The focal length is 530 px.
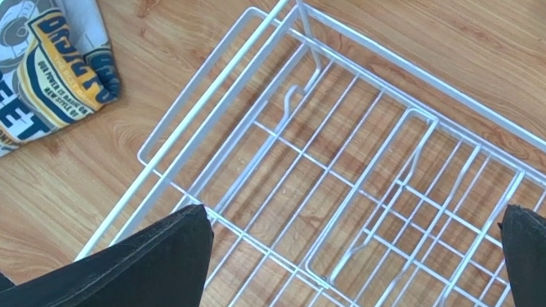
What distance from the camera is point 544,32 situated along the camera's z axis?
0.474 meters

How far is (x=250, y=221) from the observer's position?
48.4 cm

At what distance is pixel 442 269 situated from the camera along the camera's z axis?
0.437 meters

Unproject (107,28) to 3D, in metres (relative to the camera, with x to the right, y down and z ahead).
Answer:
(-0.166, -0.128, 0.572)

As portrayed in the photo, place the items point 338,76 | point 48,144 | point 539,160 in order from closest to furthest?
point 539,160 → point 338,76 → point 48,144

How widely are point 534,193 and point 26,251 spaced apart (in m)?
0.467

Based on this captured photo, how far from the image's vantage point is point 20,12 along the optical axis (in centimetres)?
55.2

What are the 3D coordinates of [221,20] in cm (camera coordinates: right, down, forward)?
(-5.0, -13.5, 54.9)

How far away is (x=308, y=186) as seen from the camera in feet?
1.586

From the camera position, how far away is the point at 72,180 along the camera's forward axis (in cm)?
53.4

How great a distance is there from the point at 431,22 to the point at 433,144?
12.5cm

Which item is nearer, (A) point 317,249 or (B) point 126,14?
(A) point 317,249

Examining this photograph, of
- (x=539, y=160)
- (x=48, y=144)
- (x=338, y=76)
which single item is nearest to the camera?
(x=539, y=160)

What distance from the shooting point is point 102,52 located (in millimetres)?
553

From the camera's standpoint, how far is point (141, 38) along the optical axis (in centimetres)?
56.1

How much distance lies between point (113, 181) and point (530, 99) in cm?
39.9

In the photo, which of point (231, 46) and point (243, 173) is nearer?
point (243, 173)

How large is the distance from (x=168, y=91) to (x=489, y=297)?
0.355m

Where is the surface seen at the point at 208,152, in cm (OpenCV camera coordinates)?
(-5.9, -0.1, 51.4)

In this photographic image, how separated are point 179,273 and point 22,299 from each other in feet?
0.143

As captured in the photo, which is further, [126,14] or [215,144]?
[126,14]

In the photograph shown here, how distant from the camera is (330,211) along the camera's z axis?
47.3 cm

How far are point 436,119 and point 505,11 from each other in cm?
17.2
